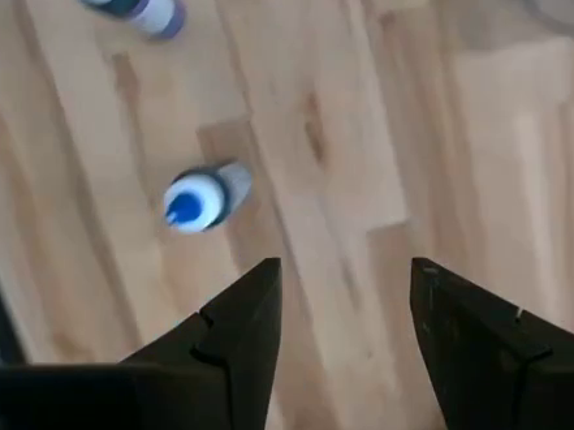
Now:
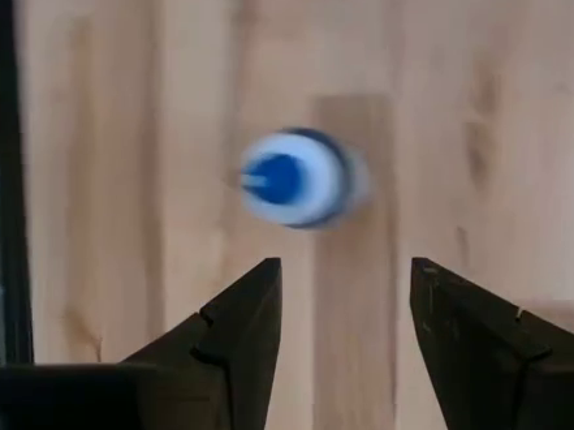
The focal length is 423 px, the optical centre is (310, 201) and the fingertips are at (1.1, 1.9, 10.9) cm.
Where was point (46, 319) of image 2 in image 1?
[38, 344]
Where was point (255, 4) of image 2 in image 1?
[133, 72]
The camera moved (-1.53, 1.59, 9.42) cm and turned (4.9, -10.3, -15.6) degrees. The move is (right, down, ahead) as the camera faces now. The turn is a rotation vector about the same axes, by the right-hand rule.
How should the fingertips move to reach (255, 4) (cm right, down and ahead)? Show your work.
In image 1: (133, 72)
Lens distortion: small
Corrected for the turn = (133, 72) rotated by (-4.9, 10.3, 15.6) degrees = (252, 86)
Shift in y = 86 - 4 = 82 px
Pixels from centre = 86 - 201 = -115 px
Depth = (focal length * move down - pixels from centre * move ahead) / shift = (423 * 1.59 - (-115) * 9.42) / 82 = (672.57 - (-1083.3)) / 82 = 1755.87 / 82 = 21.4 cm
Right of the camera = (x - centre x) * depth / focal length = (255 - 310) * 21.4 / 423 = -2.8 cm
Down from the camera = (y - centre y) * depth / focal length = (4 - 201) * 21.4 / 423 = -10.0 cm
Offset = (right, down, depth) - fingertips = (-2.8, -10.0, 21.4) - (1.1, 1.9, 10.9) = (-3.9, -11.9, 10.5) cm
Between the fingers? no
